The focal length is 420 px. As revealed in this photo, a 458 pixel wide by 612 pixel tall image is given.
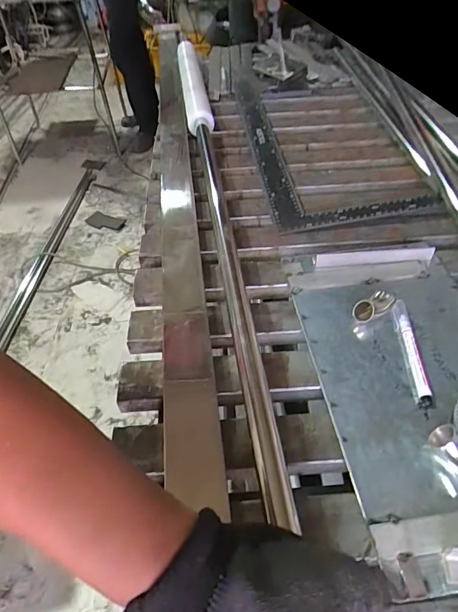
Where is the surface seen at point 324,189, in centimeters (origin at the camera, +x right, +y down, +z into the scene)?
(14.6, -17.9, 64.7)

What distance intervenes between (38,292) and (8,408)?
1683mm

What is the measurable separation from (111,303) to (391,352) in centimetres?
144.1

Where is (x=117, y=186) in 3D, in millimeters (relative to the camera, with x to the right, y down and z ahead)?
(-614, -653, 2313)

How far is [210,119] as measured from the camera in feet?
2.520

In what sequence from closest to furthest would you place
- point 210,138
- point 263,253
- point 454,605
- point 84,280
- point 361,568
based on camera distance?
point 361,568, point 454,605, point 263,253, point 210,138, point 84,280

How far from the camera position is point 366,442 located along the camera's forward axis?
1.232ft

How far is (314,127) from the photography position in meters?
0.787

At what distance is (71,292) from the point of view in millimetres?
1793

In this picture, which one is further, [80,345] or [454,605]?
[80,345]

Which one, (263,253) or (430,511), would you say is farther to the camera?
(263,253)

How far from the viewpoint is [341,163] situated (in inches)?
27.44

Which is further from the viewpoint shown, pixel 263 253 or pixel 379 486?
pixel 263 253

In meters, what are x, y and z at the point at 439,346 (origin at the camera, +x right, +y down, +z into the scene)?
(0.219, 0.042, 0.439)

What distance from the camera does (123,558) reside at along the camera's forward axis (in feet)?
0.816

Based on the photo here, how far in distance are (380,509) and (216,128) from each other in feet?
2.247

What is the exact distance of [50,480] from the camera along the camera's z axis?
0.249 m

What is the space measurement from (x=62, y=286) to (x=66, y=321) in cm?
22.0

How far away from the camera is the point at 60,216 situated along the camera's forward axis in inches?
81.77

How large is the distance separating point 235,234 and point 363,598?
43.7 centimetres

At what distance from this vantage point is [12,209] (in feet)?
7.372

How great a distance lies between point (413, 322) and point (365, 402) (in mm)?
118

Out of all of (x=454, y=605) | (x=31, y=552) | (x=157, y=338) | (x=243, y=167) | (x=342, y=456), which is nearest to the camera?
(x=454, y=605)
